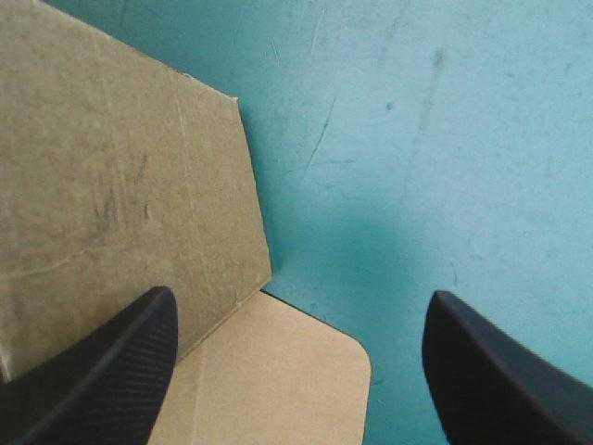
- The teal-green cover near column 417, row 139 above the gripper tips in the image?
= yes
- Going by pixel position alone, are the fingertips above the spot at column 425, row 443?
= yes
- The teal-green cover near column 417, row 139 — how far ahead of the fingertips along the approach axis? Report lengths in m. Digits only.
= 0.151
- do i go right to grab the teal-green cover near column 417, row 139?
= yes
